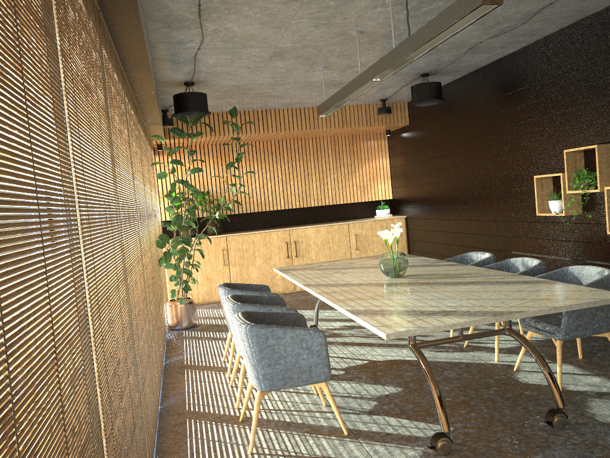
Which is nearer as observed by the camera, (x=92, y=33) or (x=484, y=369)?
(x=92, y=33)

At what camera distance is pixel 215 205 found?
10.2m

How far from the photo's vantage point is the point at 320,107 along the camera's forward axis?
697cm

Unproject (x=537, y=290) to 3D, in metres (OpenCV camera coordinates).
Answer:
(1.78, 0.47, 4.05)

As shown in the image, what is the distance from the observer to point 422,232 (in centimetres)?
1027

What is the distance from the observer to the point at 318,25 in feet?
17.3

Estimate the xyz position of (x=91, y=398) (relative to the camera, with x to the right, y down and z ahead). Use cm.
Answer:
(-74, 59, 183)

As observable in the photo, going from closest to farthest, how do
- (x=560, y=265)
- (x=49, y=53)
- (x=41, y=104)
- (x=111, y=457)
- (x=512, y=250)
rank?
1. (x=41, y=104)
2. (x=49, y=53)
3. (x=111, y=457)
4. (x=560, y=265)
5. (x=512, y=250)

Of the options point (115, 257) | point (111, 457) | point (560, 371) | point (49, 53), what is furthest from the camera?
point (560, 371)

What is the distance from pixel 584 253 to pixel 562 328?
2152 millimetres

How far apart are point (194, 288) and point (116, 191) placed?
686 cm

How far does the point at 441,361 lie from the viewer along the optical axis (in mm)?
5442

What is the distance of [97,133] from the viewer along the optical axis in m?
2.68

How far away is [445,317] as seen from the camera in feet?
11.4

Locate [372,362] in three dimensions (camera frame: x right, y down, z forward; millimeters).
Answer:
(712, 1421, 5611)

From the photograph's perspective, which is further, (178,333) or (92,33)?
(178,333)

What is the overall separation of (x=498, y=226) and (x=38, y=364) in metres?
7.40

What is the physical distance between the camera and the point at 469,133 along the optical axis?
326 inches

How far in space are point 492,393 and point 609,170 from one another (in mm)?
2773

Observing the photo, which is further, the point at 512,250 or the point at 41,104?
the point at 512,250

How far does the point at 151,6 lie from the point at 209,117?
515 cm

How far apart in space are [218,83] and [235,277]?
162 inches

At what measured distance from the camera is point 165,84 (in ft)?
23.2
